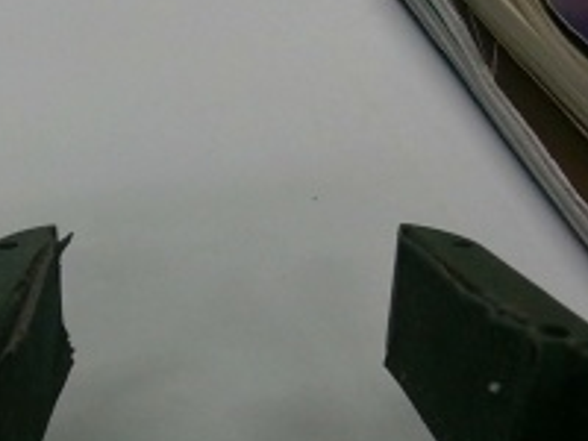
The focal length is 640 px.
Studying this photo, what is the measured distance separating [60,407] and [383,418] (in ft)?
0.195

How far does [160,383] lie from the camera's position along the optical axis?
11.8 centimetres

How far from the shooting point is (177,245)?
0.139 metres

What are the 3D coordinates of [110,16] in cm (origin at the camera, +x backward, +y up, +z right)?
(-19.0, 6.3, -5.7)

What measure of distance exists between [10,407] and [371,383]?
0.076 m

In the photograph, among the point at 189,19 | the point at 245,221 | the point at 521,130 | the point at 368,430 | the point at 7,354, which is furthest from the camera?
the point at 189,19

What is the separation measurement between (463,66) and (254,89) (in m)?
0.058

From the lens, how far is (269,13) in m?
0.202

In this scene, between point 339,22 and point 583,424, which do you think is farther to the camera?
point 339,22

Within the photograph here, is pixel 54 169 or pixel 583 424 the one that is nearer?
pixel 583 424

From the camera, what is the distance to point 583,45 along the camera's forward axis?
0.568 feet

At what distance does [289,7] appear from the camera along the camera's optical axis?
0.674ft

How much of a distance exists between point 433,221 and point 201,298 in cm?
5.8

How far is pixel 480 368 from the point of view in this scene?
0.080m

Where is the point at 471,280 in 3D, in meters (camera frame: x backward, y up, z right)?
(-0.084, -0.007, 0.021)

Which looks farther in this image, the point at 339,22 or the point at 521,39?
the point at 339,22

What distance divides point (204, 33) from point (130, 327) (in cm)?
10.2

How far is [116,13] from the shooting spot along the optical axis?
191 millimetres

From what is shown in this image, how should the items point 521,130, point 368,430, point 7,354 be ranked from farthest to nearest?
point 521,130 → point 368,430 → point 7,354

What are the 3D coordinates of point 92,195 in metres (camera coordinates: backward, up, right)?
(-0.144, 0.006, -0.047)

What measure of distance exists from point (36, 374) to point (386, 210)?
3.87 inches

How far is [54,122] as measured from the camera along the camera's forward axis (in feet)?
0.515

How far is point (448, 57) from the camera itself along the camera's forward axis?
0.193 m
